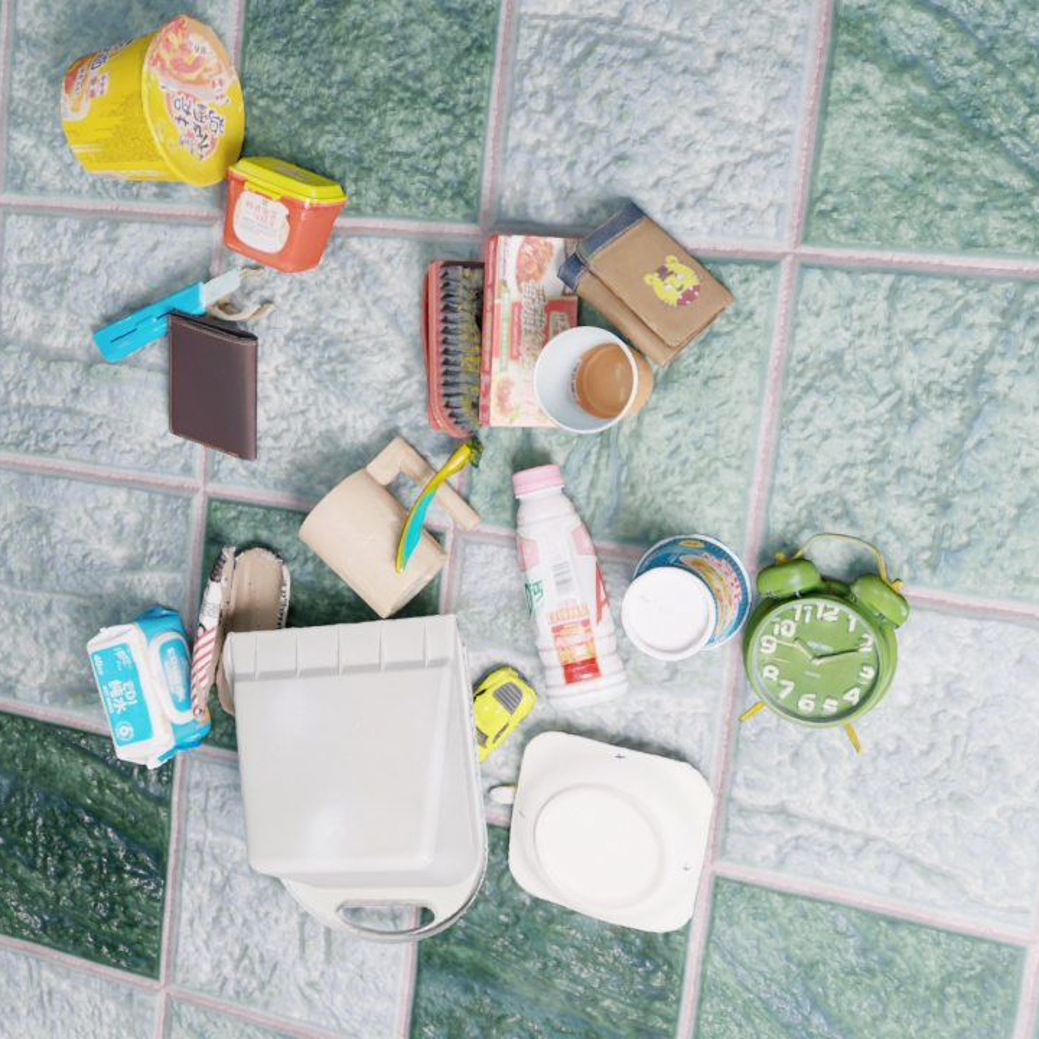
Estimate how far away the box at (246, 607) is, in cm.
120.3
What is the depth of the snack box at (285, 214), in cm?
113.9
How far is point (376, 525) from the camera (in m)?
1.092
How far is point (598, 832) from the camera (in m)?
1.080
